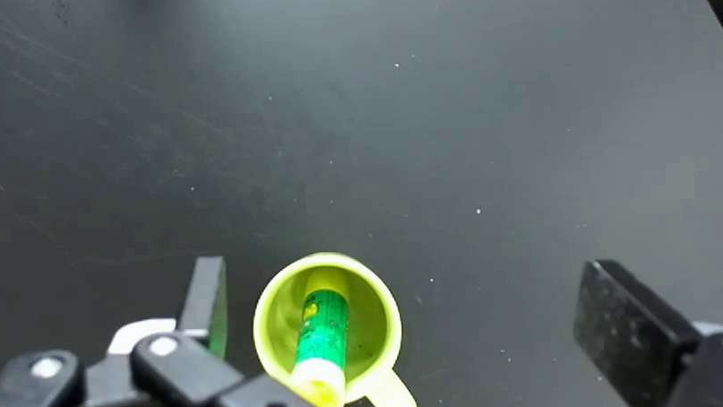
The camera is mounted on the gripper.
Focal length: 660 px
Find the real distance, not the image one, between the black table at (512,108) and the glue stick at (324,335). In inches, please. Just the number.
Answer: 8.7
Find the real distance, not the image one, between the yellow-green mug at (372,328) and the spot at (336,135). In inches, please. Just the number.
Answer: 5.7
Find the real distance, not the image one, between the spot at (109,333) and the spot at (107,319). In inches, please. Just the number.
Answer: 0.4
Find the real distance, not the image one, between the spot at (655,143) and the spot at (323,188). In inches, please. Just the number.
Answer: 9.3
